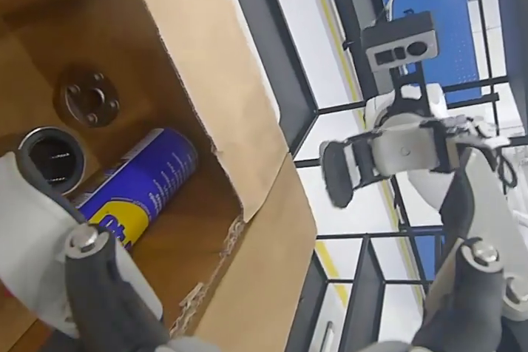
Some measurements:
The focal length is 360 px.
distance from the dark upright cylinder located at (52,160) to the small round metal disc located at (89,100) is roughly four inches
Comparing how far the small round metal disc and the dark upright cylinder are from the camera, the nearer is the dark upright cylinder.
